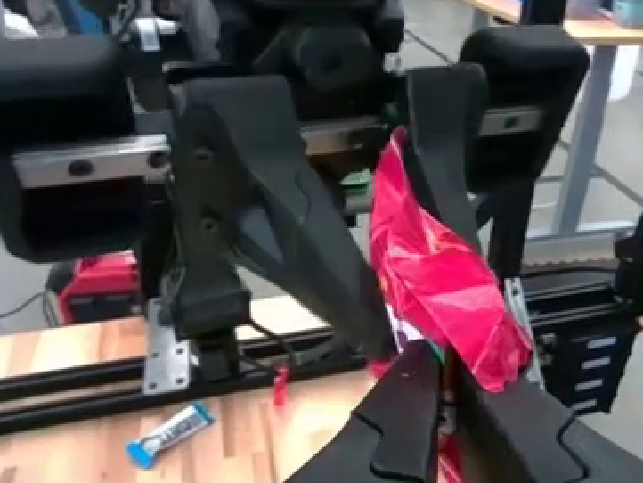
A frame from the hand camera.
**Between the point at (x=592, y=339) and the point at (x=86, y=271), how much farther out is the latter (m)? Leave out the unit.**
0.996

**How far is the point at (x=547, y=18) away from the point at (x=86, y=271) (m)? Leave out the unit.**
1.558

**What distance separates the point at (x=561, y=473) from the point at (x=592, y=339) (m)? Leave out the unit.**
0.819

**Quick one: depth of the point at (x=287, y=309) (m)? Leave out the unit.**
0.837

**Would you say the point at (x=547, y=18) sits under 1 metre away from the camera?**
yes

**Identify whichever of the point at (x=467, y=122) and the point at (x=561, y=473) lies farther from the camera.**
point at (x=467, y=122)

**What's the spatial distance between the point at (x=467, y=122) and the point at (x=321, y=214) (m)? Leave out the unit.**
0.058

